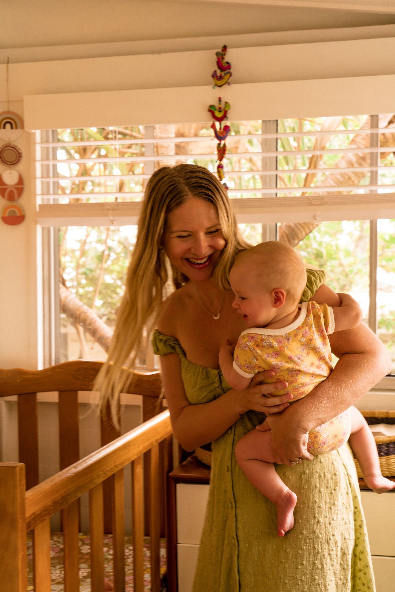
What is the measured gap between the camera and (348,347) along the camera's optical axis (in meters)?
1.16

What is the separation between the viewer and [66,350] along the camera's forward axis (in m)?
2.74

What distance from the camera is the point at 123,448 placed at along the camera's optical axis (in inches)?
58.6

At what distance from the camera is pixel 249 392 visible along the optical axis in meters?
1.14

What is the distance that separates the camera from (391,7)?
2.18 meters

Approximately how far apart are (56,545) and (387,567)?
1408mm

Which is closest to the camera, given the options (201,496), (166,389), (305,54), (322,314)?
(322,314)

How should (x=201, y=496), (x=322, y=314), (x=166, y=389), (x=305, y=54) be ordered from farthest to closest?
(x=305, y=54) > (x=201, y=496) > (x=166, y=389) > (x=322, y=314)

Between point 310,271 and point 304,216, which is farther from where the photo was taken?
point 304,216

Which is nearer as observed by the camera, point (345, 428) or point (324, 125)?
point (345, 428)

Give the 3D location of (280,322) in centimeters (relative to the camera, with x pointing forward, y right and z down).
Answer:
(116, 18, 6)

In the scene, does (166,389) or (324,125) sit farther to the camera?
(324,125)

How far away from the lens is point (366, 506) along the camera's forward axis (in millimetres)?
1800

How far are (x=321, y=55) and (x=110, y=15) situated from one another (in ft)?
3.26

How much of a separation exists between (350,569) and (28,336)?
1876 mm

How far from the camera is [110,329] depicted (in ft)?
8.84

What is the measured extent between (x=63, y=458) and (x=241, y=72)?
1.91 metres

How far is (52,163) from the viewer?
97.2 inches

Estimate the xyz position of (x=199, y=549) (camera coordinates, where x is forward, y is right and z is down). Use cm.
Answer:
(130, 1, 62)

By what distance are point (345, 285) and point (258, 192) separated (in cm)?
59

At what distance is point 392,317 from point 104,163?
1.56m

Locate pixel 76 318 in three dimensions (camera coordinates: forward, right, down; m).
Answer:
(2.71, -0.61, 0.11)

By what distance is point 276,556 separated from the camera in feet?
3.69
